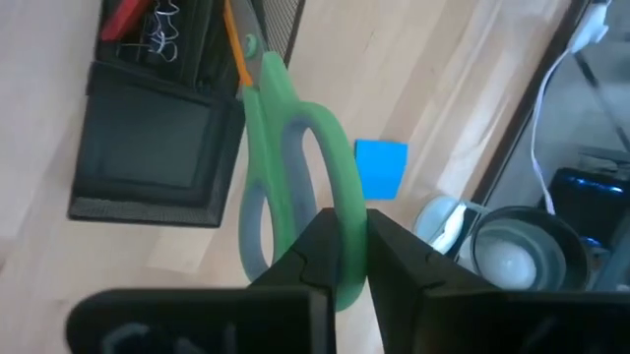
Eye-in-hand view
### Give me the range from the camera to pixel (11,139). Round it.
9 in.

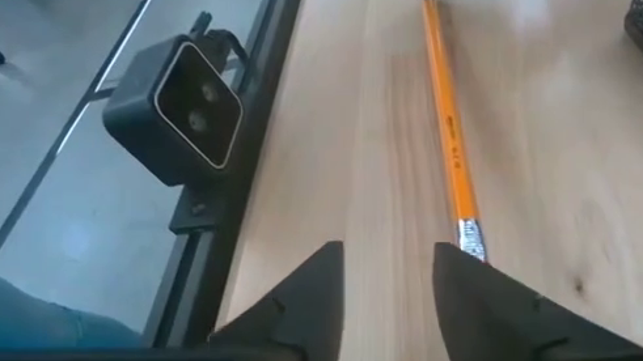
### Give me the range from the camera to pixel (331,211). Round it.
7 in.

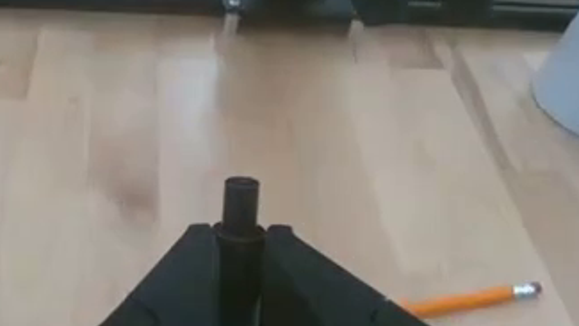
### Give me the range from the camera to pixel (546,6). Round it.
23 in.

